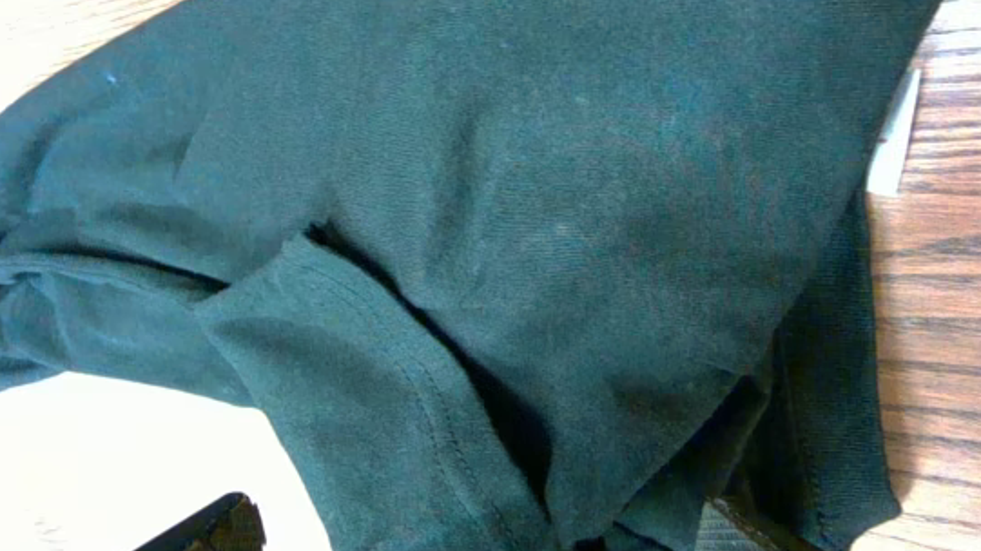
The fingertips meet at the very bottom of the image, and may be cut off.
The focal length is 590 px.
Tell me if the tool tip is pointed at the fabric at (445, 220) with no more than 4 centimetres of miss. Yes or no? Yes.
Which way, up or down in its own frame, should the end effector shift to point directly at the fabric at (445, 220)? Up.
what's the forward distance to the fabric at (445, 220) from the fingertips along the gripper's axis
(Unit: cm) Around 10.4 centimetres.
